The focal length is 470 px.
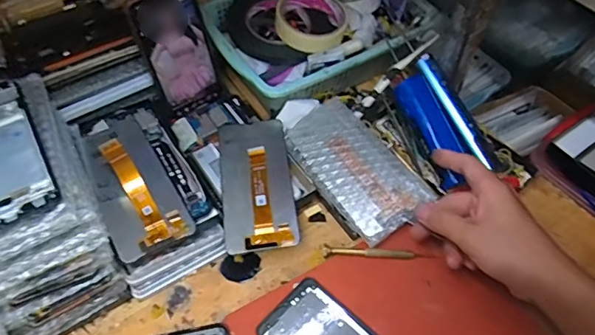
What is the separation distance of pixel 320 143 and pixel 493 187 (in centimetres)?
19.0

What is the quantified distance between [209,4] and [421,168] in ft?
1.099

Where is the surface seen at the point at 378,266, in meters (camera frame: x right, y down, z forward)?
(0.080, 0.097, 0.464)

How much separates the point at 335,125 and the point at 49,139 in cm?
28.6

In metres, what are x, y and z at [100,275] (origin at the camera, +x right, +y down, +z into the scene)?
(-0.166, 0.091, 0.397)

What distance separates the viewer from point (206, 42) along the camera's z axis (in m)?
0.526

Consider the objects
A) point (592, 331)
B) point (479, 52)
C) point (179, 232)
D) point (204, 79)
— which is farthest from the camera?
point (479, 52)

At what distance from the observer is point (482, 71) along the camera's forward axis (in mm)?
762

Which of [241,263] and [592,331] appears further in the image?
[241,263]

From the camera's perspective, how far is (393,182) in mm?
495

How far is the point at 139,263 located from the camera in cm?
42.8

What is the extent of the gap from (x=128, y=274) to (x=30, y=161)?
0.130 m

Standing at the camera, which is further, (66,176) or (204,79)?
(204,79)

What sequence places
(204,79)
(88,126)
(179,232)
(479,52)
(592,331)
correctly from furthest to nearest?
(479,52) → (204,79) → (88,126) → (179,232) → (592,331)

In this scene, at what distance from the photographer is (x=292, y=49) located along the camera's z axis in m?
0.575

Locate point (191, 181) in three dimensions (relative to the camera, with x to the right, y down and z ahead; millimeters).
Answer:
(-106, 14, 473)

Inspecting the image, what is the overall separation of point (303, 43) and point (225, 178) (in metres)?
0.191

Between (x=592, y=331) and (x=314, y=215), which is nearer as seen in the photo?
(x=592, y=331)

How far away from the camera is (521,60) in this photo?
2.638 feet

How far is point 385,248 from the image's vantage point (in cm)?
47.1

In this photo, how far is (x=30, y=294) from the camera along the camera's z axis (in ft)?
1.213

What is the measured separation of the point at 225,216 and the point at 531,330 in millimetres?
306

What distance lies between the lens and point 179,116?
54.7 cm
